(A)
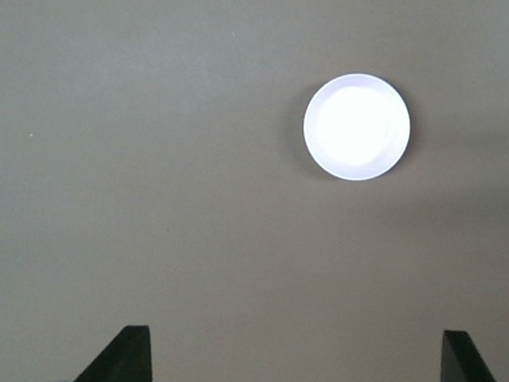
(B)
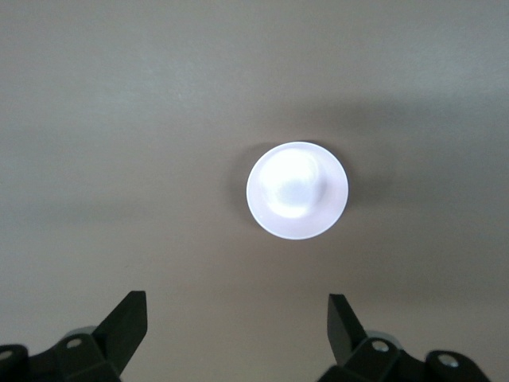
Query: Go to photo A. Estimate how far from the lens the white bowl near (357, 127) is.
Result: approx. 594 mm
